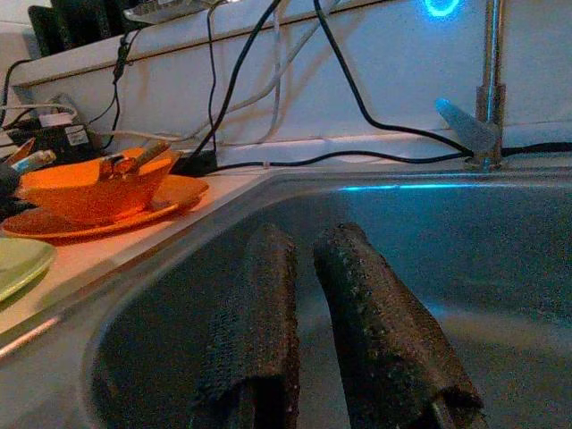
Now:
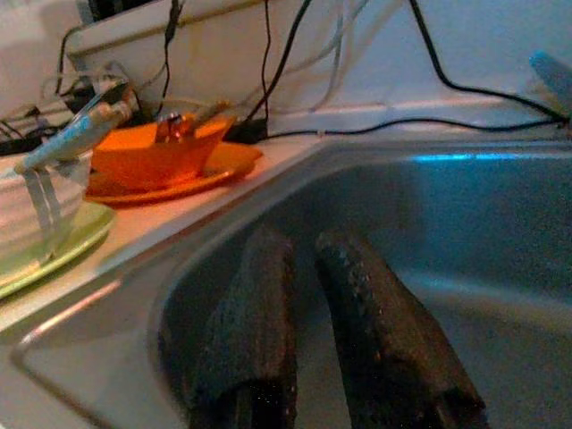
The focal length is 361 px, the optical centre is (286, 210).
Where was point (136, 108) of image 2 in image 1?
[85, 140]
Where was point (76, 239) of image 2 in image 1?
[15, 277]
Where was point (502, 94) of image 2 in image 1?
[419, 132]
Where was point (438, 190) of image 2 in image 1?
[369, 217]
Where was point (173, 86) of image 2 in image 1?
[123, 119]
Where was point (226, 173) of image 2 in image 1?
[173, 206]
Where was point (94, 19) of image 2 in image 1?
[42, 53]
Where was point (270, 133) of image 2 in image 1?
[219, 165]
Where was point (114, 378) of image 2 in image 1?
[45, 409]
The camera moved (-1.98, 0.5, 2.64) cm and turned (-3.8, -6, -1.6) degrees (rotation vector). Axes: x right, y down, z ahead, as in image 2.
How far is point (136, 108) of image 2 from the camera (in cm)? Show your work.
In image 1: (85, 140)
Lens distortion: small
Corrected for the turn = (85, 140) rotated by (3.8, 6, 1.6) degrees = (132, 114)
Shift in y = 114 - 108 = 6 px, too small to triangulate
Depth by eye: about 66.9 cm
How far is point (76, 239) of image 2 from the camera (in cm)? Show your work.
In image 1: (15, 277)
Lens distortion: small
Corrected for the turn = (15, 277) rotated by (3.8, 6, 1.6) degrees = (71, 242)
Shift in x = 71 - 76 = -5 px, too small to triangulate
Depth by eye: about 25.2 cm
